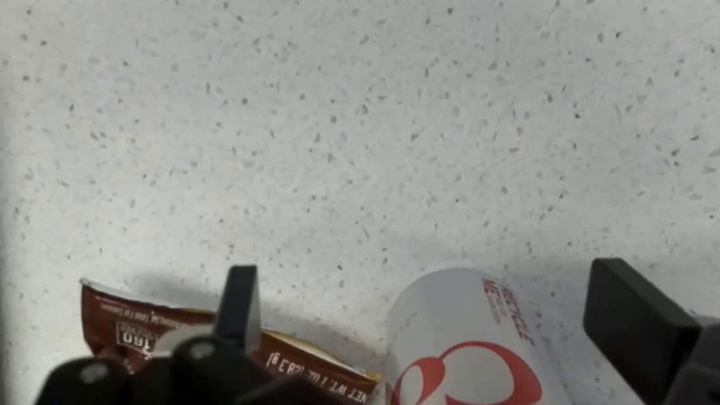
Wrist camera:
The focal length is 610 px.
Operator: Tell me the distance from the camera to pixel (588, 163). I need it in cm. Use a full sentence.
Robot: Seen from the camera, pixel (588, 163) lies at a depth of 23.4 centimeters.
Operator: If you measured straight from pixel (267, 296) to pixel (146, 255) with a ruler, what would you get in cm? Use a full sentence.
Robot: The distance from pixel (267, 296) to pixel (146, 255) is 5.4 centimeters.
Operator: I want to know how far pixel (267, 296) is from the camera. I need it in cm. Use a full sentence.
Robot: The picture puts pixel (267, 296) at a depth of 25.5 centimeters.
